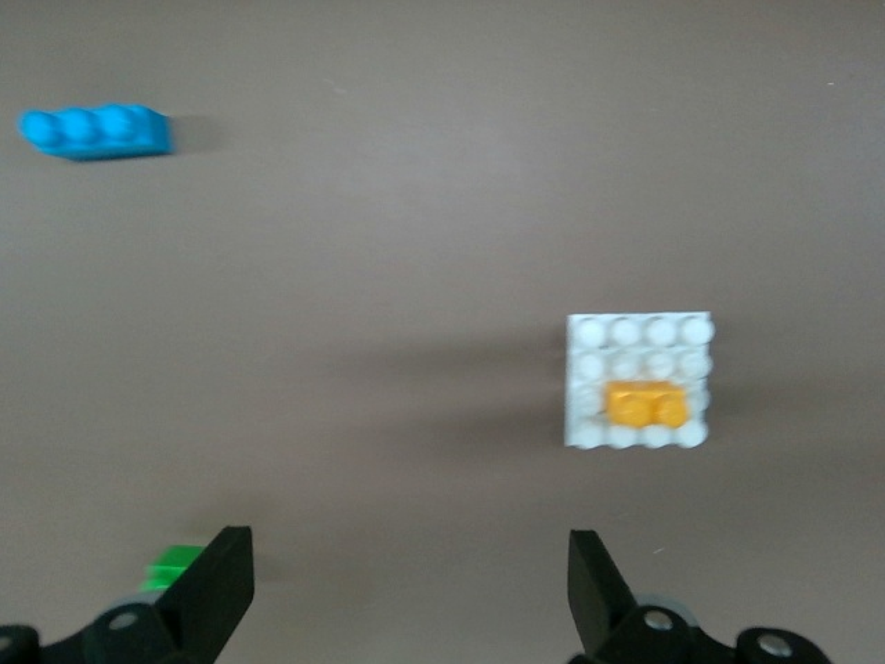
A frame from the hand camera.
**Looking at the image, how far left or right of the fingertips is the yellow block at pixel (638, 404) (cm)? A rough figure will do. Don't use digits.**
Right by seventeen centimetres

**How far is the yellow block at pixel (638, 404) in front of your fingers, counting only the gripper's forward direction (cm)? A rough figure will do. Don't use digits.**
Twenty-nine centimetres

